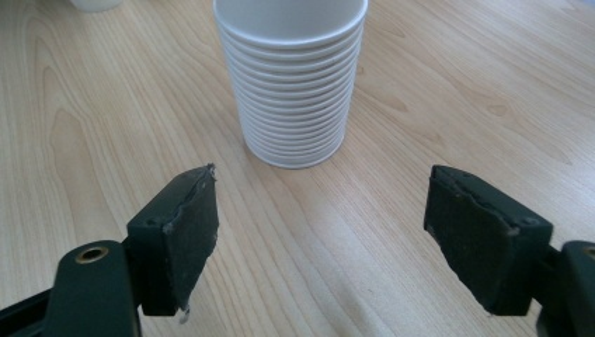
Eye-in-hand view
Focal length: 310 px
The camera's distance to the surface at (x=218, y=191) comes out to 20 cm.
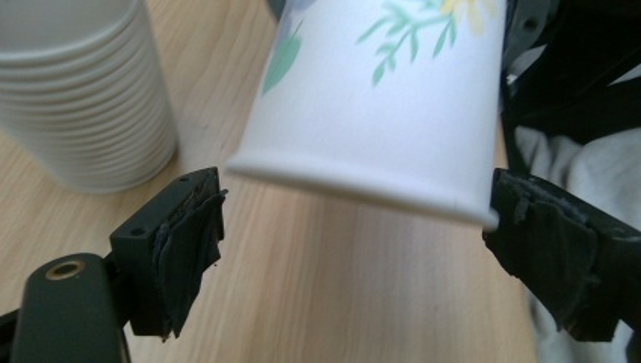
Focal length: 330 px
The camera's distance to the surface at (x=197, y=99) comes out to 22 cm.
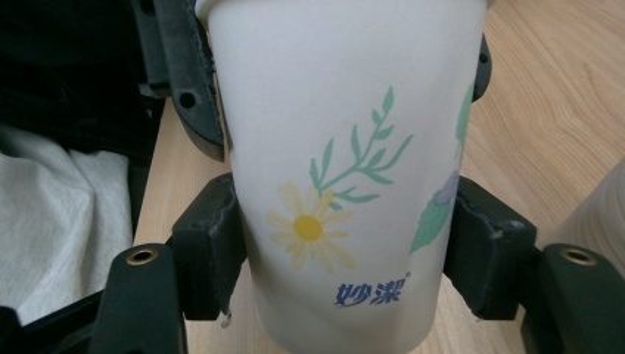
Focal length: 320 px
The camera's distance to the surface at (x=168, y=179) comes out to 26 cm.
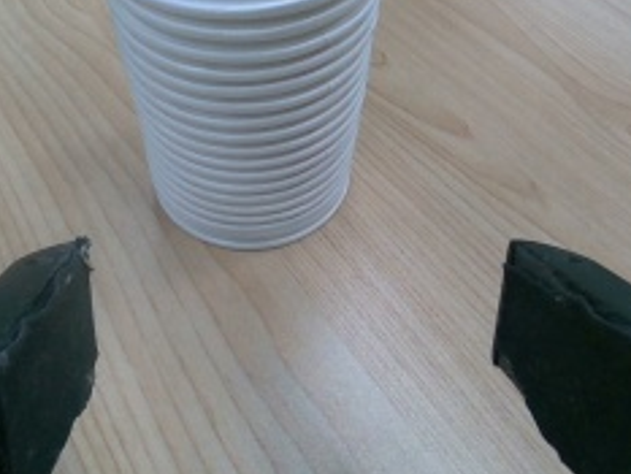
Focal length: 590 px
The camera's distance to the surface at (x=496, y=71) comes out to 26 cm.
